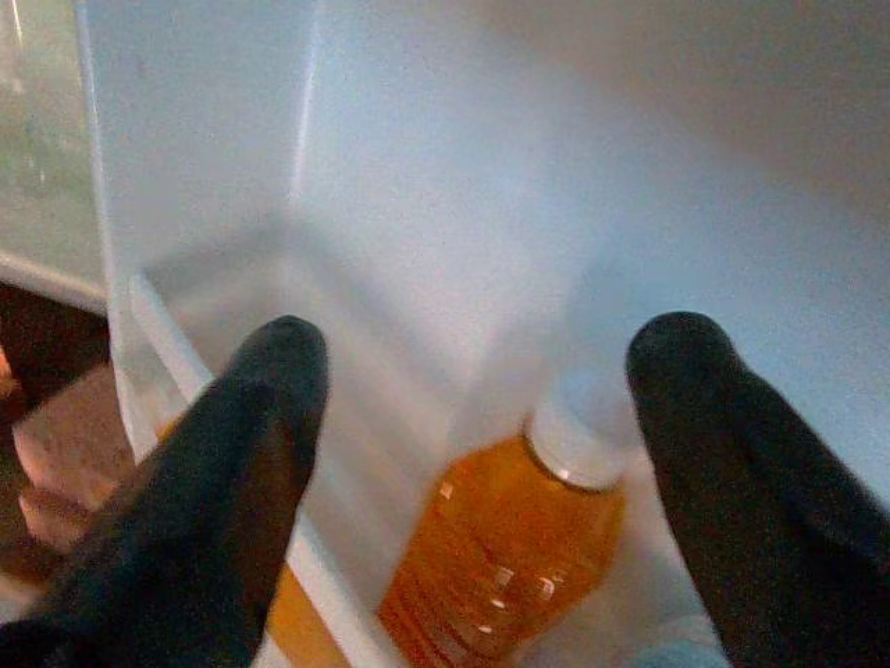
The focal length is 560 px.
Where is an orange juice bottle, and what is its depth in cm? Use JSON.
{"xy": [508, 549], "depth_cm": 15.6}
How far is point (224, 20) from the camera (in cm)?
21.4
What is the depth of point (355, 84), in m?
0.220
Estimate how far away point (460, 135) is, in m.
0.190
